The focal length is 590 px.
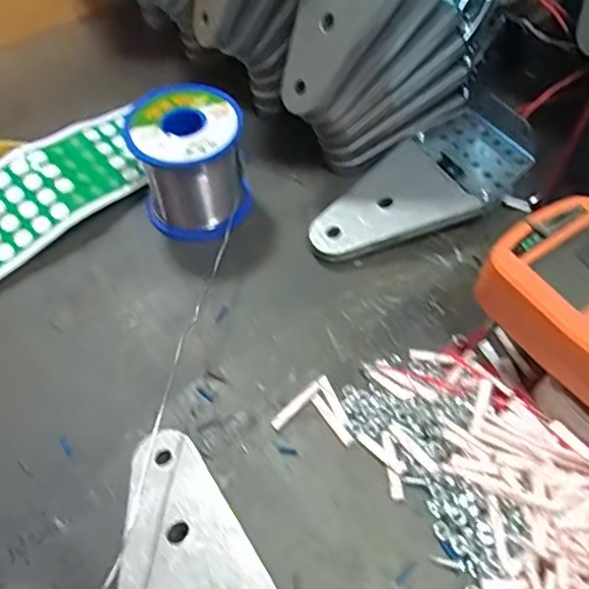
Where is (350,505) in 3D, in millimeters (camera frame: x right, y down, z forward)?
(26, 96, 268)

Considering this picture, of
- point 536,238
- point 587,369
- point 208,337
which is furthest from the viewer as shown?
point 208,337

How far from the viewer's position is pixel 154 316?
1.084 ft

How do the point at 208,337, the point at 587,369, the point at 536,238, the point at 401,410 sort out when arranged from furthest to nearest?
1. the point at 208,337
2. the point at 401,410
3. the point at 536,238
4. the point at 587,369

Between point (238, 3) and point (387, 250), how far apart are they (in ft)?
0.559

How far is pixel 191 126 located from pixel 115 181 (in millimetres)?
77

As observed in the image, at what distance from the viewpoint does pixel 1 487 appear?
0.910ft

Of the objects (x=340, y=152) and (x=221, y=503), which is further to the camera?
(x=340, y=152)

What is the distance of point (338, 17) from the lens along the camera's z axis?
1.027 ft

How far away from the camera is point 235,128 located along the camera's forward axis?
0.326m

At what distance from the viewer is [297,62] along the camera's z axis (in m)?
0.331

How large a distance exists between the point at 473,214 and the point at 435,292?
54mm

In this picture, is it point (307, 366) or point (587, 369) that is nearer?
point (587, 369)

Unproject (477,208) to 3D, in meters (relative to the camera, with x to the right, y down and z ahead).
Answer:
(0.107, -0.050, 0.344)

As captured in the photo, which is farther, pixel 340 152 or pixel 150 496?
pixel 340 152

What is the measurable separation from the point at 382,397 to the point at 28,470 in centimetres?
17.4

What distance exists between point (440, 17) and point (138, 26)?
270 millimetres

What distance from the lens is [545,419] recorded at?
0.864ft

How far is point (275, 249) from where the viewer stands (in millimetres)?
357

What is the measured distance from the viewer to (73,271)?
34.9 cm

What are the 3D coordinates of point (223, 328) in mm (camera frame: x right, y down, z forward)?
(-39, 19, 324)

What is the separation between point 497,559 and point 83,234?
286 millimetres

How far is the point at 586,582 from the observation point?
23.1cm
